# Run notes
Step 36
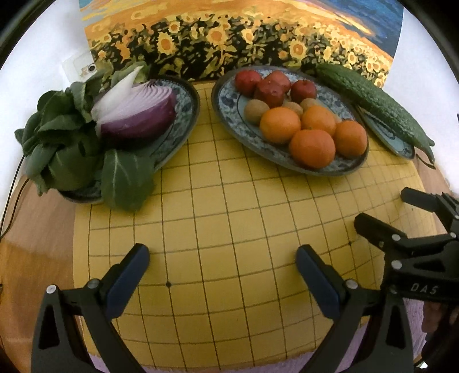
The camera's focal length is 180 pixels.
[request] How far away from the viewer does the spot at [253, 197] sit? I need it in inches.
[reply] 5.1 in
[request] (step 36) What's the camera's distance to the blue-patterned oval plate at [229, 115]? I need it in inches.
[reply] 5.9 in
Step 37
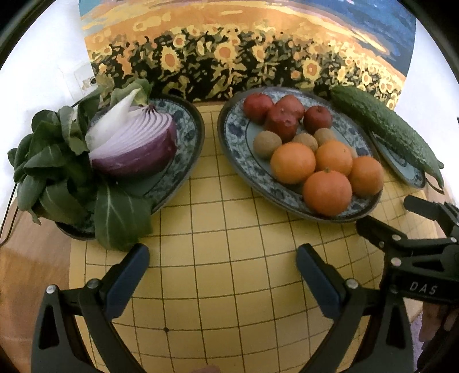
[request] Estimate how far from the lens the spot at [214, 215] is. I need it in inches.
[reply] 5.0 in
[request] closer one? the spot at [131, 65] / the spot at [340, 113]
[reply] The spot at [131, 65]
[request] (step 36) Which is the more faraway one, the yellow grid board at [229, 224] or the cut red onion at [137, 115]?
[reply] The yellow grid board
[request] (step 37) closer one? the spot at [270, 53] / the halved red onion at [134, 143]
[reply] The halved red onion at [134, 143]
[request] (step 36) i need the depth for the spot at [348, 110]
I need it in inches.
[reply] 6.2 in
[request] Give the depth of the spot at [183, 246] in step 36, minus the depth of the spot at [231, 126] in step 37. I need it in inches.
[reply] -1.5 in
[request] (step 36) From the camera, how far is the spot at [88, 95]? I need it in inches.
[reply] 4.3 in
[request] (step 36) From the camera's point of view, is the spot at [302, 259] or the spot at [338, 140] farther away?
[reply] The spot at [338, 140]
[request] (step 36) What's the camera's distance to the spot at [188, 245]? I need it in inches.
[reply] 4.5 in
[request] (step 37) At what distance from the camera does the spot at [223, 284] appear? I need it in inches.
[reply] 4.1 in
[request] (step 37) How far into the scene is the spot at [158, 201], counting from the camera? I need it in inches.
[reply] 4.3 in
